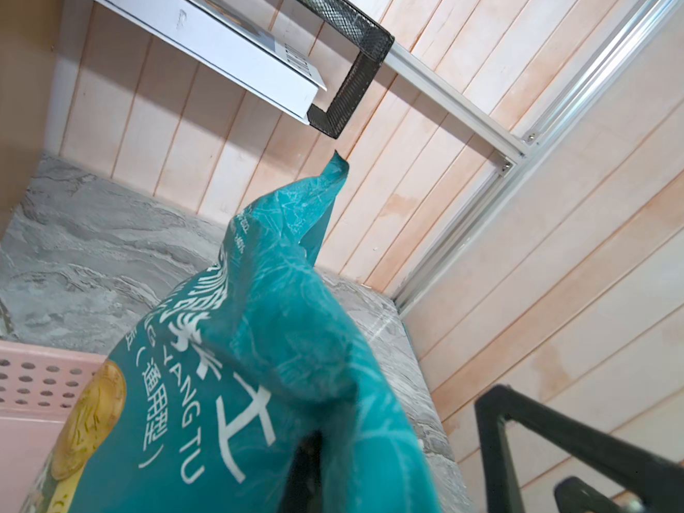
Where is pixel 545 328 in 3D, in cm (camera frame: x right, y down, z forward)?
(30.6, 10.1, 54.8)

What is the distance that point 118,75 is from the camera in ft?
1.49

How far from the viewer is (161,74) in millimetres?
467

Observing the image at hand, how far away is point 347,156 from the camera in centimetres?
60.0

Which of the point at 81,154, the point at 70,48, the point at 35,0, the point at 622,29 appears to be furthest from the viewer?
the point at 622,29

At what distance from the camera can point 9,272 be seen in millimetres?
339

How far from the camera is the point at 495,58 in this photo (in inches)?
22.84

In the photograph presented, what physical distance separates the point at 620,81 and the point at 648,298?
33.4cm

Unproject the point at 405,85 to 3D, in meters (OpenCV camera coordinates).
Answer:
(0.098, -0.256, 0.557)

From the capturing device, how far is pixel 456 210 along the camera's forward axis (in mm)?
721

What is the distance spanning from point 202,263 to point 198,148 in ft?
0.57

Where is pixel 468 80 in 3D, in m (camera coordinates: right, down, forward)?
(0.211, -0.278, 0.594)

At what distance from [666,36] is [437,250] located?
455 mm

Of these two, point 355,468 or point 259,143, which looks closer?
point 355,468

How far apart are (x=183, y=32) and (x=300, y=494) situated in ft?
1.26

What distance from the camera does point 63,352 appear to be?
0.814 feet

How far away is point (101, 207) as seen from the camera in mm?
468

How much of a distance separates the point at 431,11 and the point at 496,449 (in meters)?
0.58

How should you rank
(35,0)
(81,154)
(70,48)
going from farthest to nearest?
(81,154)
(70,48)
(35,0)

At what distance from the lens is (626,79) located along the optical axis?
570 mm

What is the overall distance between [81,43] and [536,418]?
59.1 cm

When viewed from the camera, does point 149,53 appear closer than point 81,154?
Yes

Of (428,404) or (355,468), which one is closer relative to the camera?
(355,468)
